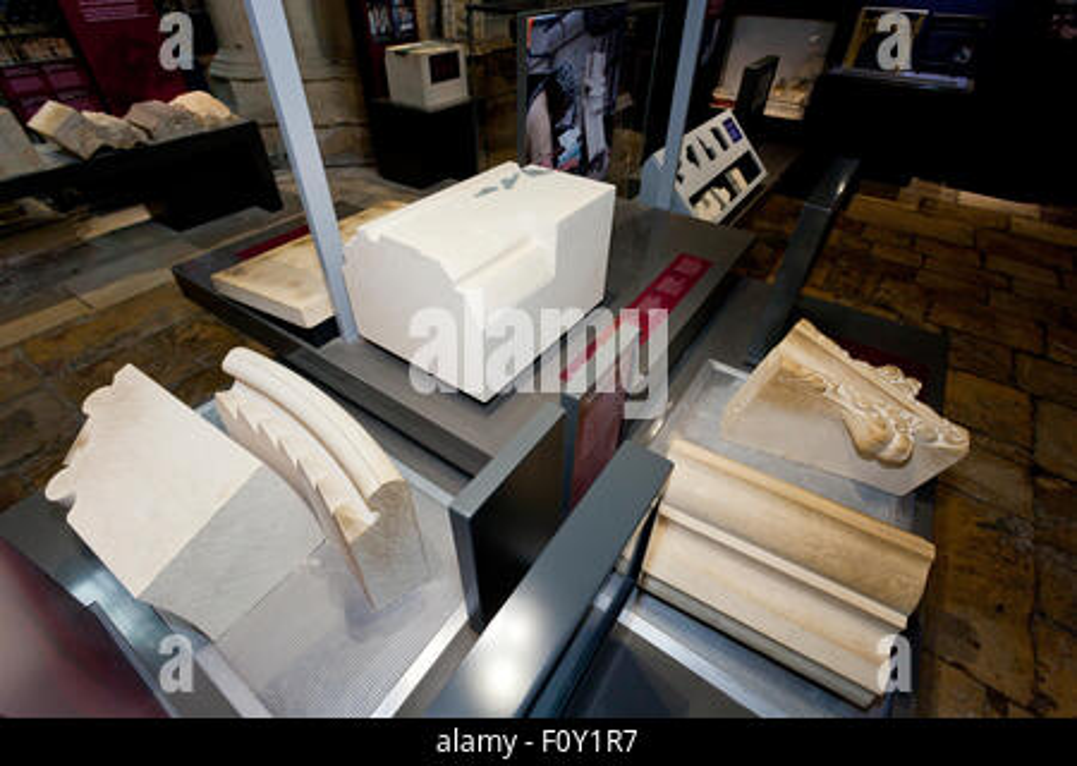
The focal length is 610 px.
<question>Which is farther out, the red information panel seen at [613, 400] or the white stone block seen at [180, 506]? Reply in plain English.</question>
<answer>the red information panel</answer>
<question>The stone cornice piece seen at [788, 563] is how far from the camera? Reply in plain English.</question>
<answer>Looks like 94.9 cm.</answer>
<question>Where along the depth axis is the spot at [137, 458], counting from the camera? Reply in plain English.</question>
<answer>It's roughly 88.8 cm from the lens.</answer>
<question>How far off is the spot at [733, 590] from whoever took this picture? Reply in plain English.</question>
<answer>94.0 cm.</answer>
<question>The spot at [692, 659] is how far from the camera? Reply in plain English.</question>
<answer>The depth is 92.3 cm.</answer>
